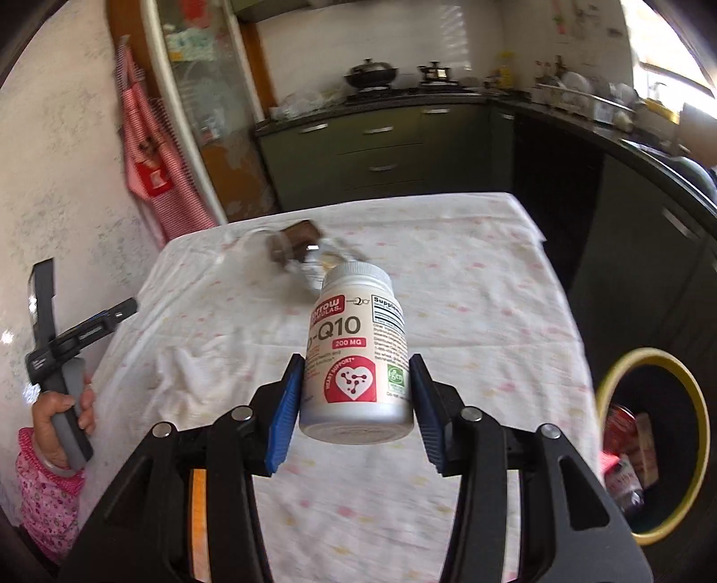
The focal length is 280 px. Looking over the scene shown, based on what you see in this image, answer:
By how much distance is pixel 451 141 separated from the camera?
124.7 cm

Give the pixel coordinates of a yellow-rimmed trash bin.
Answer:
(696, 403)

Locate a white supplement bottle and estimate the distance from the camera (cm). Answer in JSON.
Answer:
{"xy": [357, 348], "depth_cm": 9.9}

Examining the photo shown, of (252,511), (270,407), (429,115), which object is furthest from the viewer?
(429,115)

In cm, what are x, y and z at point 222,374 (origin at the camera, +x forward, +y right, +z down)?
(24.0, -13.0, 7.8)

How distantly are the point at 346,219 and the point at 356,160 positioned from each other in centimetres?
118.0

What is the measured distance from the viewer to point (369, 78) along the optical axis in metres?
1.18

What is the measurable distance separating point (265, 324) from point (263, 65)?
1.98 meters

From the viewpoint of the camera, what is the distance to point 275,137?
4.226ft

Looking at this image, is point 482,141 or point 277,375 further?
point 482,141

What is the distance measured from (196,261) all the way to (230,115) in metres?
1.10

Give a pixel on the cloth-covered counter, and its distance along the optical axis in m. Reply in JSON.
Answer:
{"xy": [471, 288], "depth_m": 0.257}

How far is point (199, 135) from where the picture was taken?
84.6 cm

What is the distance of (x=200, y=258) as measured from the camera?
1.352 ft

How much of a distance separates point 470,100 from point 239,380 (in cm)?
154.6

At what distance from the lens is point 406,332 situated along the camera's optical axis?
237mm

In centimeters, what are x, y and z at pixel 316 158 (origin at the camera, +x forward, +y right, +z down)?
(137.8, -21.1, -74.5)

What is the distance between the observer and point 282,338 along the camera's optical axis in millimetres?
260

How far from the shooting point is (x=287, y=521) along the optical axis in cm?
13.6

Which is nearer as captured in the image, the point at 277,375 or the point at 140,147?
the point at 277,375
